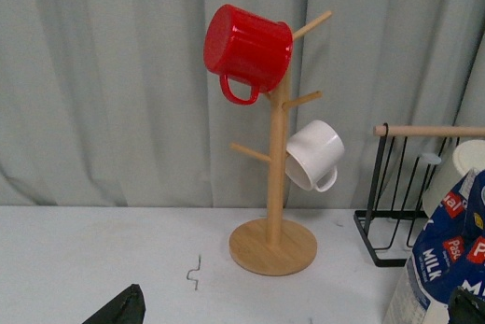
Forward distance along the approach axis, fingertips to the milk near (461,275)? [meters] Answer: 0.136
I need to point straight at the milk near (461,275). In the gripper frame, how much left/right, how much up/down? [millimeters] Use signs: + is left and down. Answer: [-144, 109]
